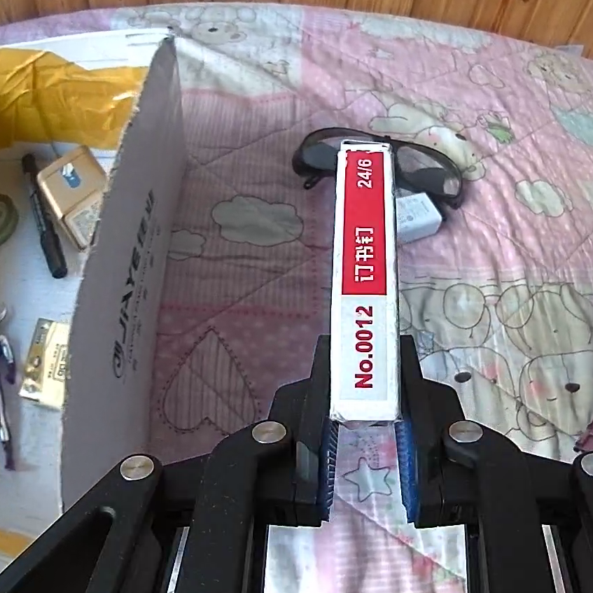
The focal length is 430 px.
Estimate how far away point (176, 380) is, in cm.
23.2
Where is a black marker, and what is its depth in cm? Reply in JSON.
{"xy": [50, 245], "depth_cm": 24.9}
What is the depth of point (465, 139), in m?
0.40
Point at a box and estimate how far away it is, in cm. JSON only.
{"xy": [365, 283], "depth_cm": 9.4}
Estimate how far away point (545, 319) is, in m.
0.30
